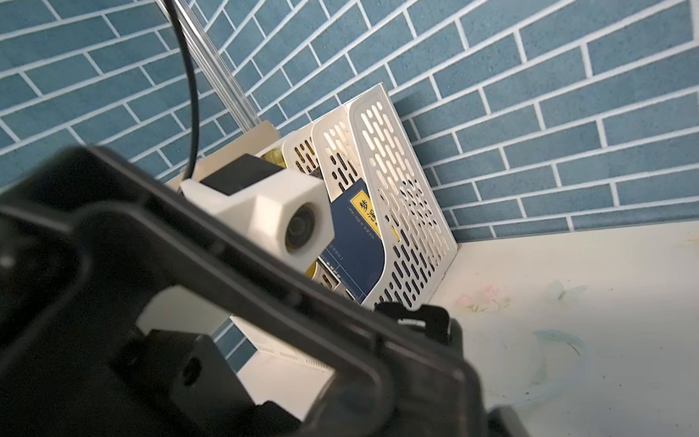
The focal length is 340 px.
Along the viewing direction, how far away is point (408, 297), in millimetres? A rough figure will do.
473 mm
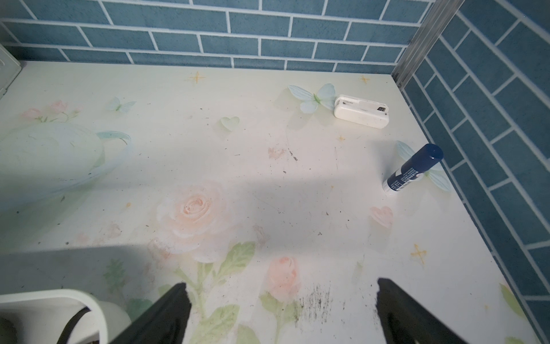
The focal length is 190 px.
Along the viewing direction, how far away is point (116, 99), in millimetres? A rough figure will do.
357 mm
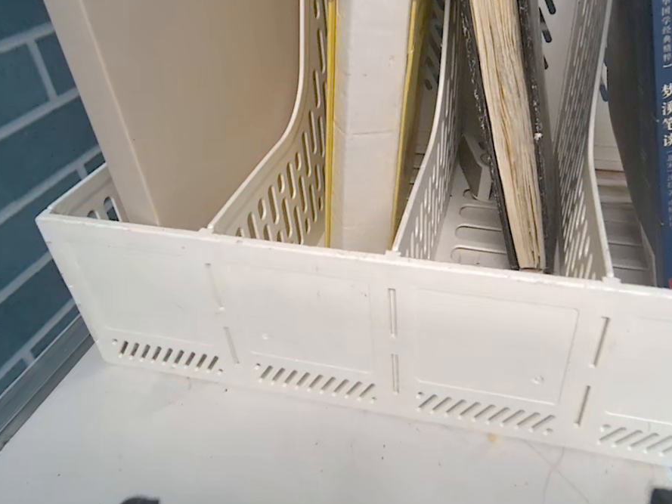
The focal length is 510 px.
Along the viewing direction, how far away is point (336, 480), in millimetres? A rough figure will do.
225 mm
